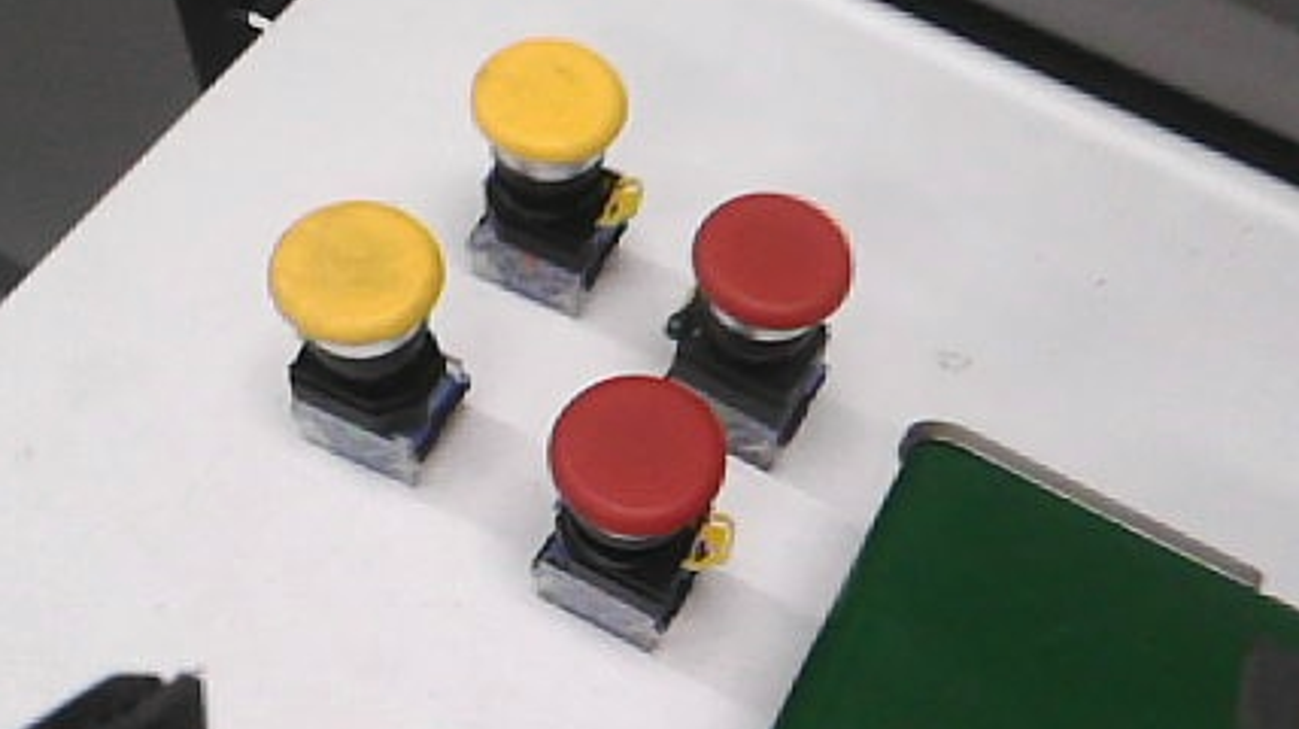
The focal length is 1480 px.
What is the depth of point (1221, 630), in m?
0.315
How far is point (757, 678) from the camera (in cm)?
36.9
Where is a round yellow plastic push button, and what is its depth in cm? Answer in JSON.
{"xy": [359, 271], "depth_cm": 32.7}
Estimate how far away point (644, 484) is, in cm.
31.0
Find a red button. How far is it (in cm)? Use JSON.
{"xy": [635, 448], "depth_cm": 31.4}
